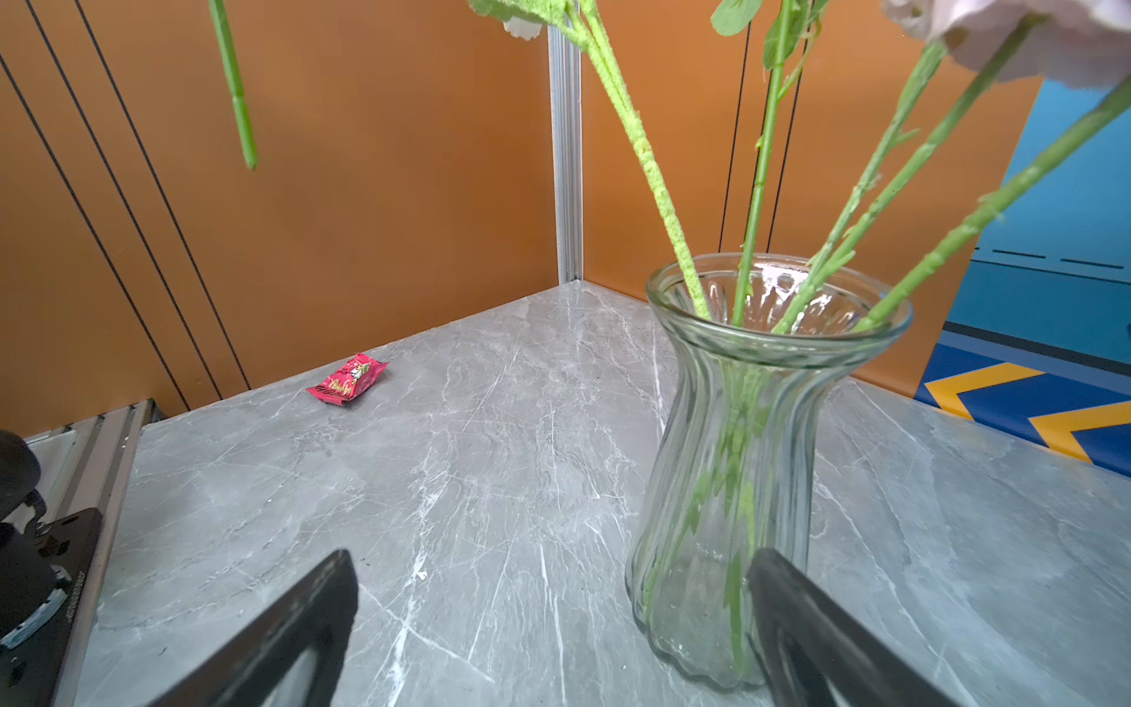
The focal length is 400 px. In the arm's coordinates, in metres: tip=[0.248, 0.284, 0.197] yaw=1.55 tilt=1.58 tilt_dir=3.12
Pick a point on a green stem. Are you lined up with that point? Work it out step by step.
Green stem: at (877, 315)
Where the gripper would land if it went straight down: below the image
Offset right in the image ~ 0.120 m
Offset up in the image ~ 0.066 m
Image right, in the arm's axes = (cos(yaw), sin(yaw)) = (cos(1.55), sin(1.55)) = (0.021, 1.000)
Image up, in the arm's axes = (-sin(yaw), cos(yaw)) = (-1.000, 0.021)
Move = offset right * image right + offset up * image up = 0.120 * (0.021, 1.000) + 0.066 * (-1.000, 0.021) = (-0.063, 0.121) m
New position = tip + move = (0.248, 0.284) + (-0.063, 0.121) = (0.185, 0.405) m
Length of the move = sqrt((-0.063)**2 + 0.121**2) = 0.136 m
Lined up (within 0.02 m)? 0.136 >= 0.02, so no
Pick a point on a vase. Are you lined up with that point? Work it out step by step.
Vase: at (728, 499)
Where the gripper would land if it went straight down: below the image
Offset right in the image ~ 0.082 m
Offset up in the image ~ 0.072 m
Image right, in the arm's axes = (cos(yaw), sin(yaw)) = (cos(1.55), sin(1.55)) = (0.021, 1.000)
Image up, in the arm's axes = (-sin(yaw), cos(yaw)) = (-1.000, 0.021)
Move = offset right * image right + offset up * image up = 0.082 * (0.021, 1.000) + 0.072 * (-1.000, 0.021) = (-0.070, 0.084) m
New position = tip + move = (0.248, 0.284) + (-0.070, 0.084) = (0.178, 0.368) m
Length of the move = sqrt((-0.070)**2 + 0.084**2) = 0.109 m
Lined up (within 0.02 m)? 0.109 >= 0.02, so no
